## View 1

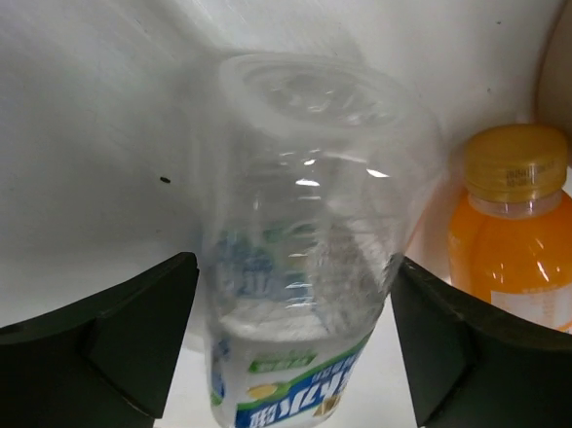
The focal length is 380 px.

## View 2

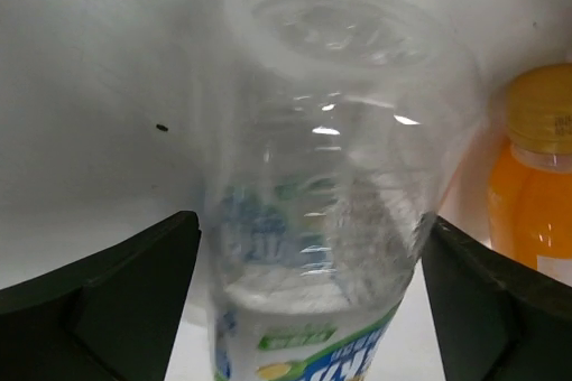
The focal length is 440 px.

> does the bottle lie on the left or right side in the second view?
right
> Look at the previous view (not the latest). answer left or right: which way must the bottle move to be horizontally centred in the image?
left
